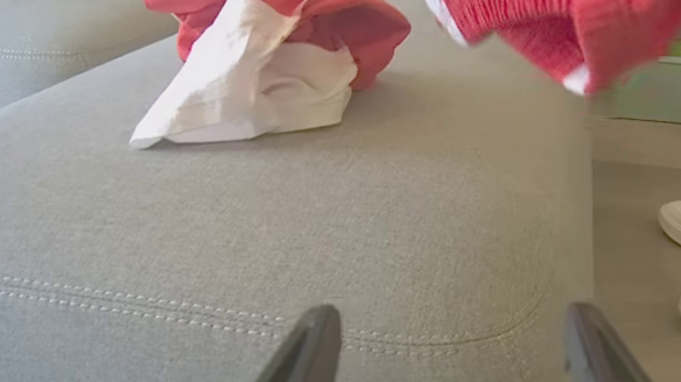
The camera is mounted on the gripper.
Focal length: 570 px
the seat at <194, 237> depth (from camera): 36.0 cm
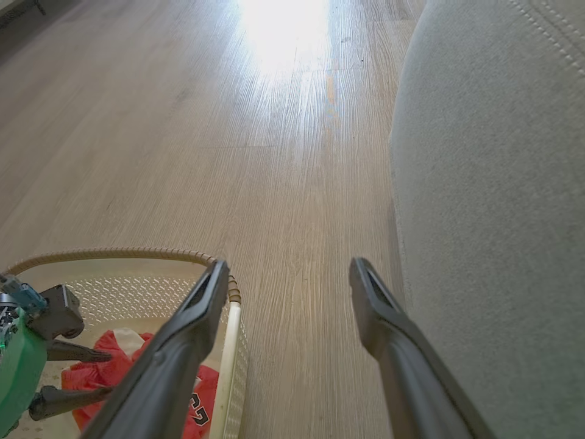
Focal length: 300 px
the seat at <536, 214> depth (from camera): 14.2 cm
